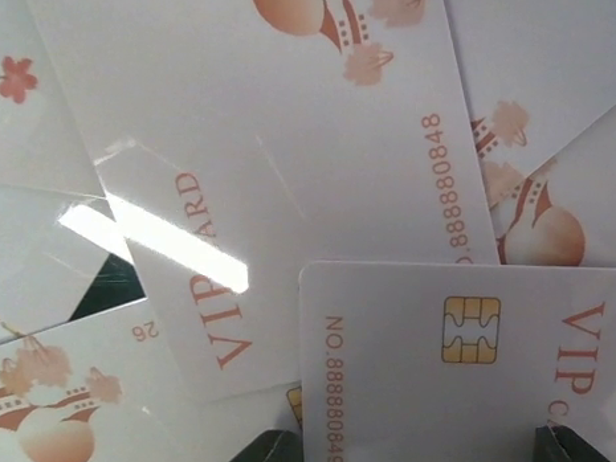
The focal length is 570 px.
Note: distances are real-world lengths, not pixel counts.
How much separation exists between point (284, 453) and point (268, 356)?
1.5 cm

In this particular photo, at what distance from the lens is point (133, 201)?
92 millimetres

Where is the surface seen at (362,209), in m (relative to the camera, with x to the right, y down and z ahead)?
(0.008, -0.003, 0.086)

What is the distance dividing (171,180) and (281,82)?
22mm

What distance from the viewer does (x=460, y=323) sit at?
0.085 meters

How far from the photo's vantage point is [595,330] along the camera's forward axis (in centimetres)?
8.2

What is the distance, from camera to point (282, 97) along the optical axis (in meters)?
0.085

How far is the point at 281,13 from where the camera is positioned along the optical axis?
0.272ft

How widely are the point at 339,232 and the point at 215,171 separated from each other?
20mm

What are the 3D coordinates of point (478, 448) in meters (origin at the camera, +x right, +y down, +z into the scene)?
(0.028, 0.036, 0.089)

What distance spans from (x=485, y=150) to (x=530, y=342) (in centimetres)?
3.1

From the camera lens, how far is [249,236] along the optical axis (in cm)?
9.0

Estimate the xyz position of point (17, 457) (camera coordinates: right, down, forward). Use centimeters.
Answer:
(-4.9, 3.9, 10.5)

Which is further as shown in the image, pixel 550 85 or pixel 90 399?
pixel 90 399

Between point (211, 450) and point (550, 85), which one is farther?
point (211, 450)

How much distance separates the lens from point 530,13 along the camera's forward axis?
7.7cm

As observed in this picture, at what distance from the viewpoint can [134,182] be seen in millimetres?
92

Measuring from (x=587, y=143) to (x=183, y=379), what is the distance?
0.074 metres

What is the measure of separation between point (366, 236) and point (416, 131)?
17mm

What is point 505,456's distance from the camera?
8.8 cm

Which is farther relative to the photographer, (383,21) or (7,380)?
(7,380)
